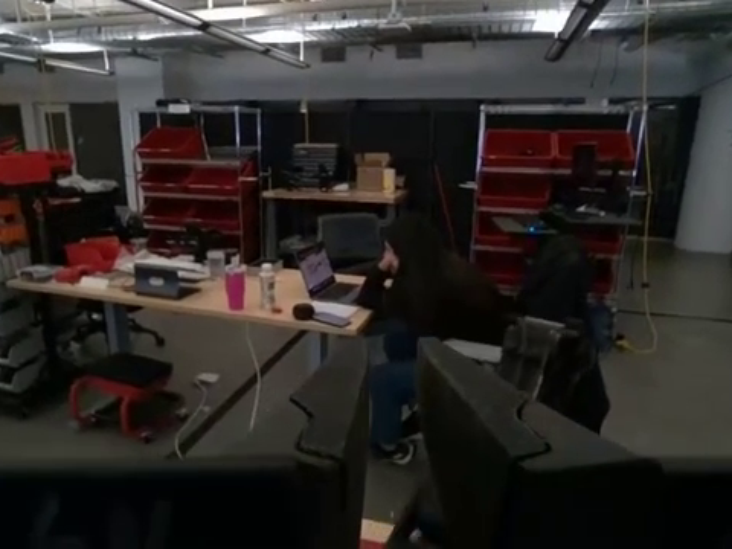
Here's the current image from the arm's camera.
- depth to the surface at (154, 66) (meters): 5.35
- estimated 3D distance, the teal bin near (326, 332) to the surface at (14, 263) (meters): Can't see any teal bin.
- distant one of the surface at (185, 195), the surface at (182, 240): surface at (185, 195)
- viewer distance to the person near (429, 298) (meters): 1.90
